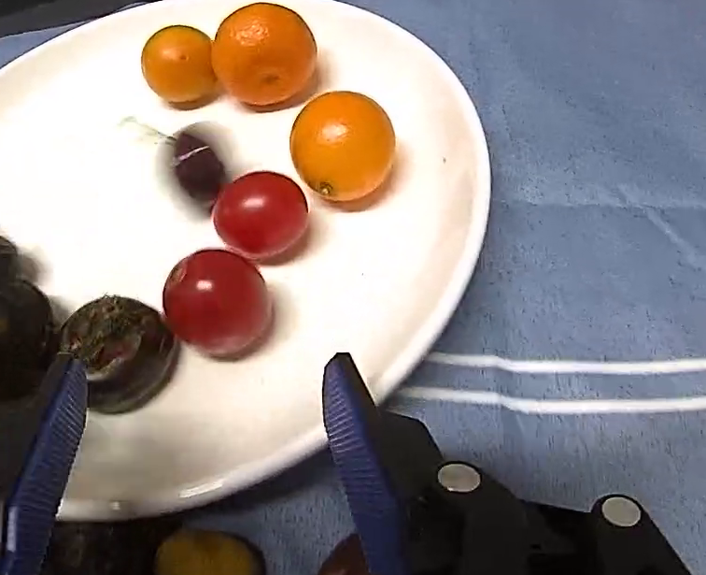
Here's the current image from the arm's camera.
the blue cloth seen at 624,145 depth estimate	22 cm.
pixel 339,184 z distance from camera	19 cm.
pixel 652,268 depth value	19 cm.
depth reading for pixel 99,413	16 cm.
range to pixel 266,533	15 cm.
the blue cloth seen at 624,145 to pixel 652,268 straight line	6 cm.
